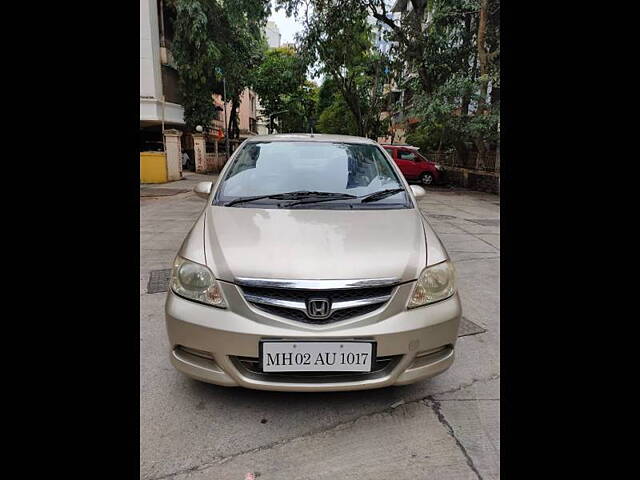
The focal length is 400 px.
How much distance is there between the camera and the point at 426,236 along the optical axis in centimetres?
226

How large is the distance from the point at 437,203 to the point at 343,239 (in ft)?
31.8

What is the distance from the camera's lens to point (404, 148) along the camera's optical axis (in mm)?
15523

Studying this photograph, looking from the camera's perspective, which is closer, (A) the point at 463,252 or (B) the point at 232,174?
(B) the point at 232,174

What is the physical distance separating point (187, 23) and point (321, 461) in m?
16.8

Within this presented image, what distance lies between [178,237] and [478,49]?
11.0 meters

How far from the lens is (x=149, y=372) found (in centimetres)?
243

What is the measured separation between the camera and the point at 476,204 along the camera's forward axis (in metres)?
11.2

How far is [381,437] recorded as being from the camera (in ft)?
6.22

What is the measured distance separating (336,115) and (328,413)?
93.2ft

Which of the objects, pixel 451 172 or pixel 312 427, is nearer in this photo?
pixel 312 427

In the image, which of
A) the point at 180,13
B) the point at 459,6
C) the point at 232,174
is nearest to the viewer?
the point at 232,174

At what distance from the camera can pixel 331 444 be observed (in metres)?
1.84

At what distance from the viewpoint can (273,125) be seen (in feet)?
102

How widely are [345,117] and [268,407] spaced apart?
90.0ft

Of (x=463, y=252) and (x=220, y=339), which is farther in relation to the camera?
(x=463, y=252)

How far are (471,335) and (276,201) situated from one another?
1.80 m

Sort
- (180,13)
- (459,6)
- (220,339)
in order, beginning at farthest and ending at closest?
(180,13) → (459,6) → (220,339)

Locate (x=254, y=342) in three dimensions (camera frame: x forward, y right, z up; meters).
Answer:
(1.76, -0.29, -0.45)

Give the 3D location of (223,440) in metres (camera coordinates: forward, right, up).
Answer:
(1.86, -0.45, -0.93)

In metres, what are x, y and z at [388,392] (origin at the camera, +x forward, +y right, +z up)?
(2.23, 0.38, -0.85)

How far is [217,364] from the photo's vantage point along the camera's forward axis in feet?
6.09

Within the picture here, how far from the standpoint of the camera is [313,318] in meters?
1.79
